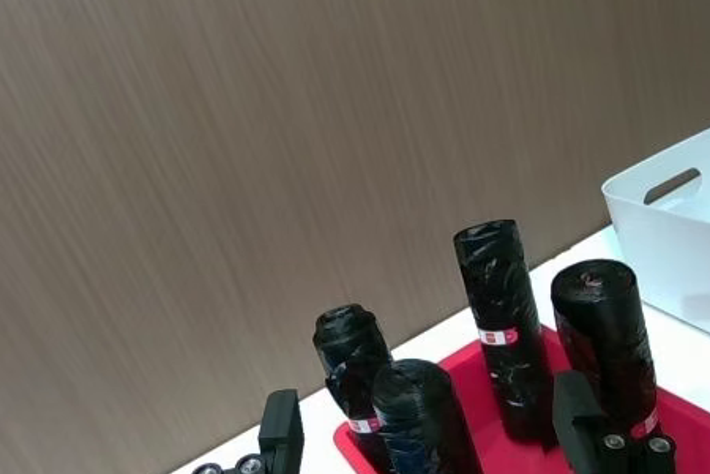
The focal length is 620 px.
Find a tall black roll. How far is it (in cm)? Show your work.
Location: (425, 433)
Edge pixels: (393, 463), (469, 436)
Span in pixels = √((469 − 393)² + (463 − 436)²) = 81 px
Actual span ≈ 4.0 cm
Distance = focal length × actual span ÷ span in pixels = 620 × 4.0 ÷ 81 = 30.6 cm
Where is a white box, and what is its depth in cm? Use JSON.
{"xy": [699, 252], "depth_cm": 47.7}
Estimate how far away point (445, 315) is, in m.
0.667
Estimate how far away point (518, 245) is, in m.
0.434
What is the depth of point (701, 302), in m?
0.506
